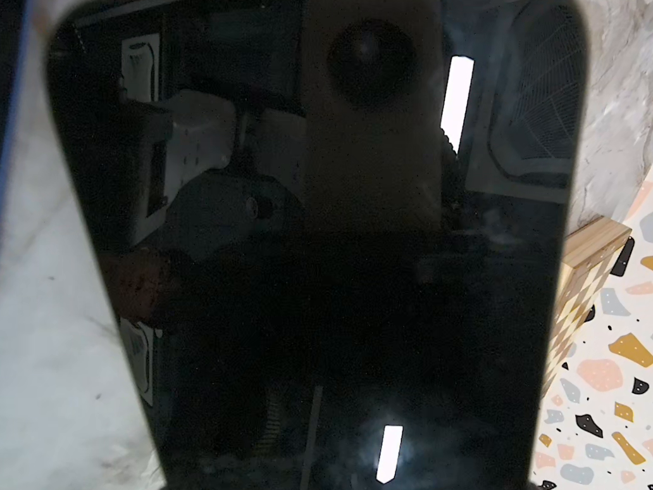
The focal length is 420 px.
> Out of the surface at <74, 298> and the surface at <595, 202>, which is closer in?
surface at <74, 298>
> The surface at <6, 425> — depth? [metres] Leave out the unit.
0.14
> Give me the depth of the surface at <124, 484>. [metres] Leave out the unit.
0.18
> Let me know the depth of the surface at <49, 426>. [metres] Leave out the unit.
0.15
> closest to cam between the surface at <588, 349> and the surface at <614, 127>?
surface at <614, 127>
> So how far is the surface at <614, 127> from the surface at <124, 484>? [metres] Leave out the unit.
0.39
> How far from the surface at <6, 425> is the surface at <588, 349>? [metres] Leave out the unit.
0.68
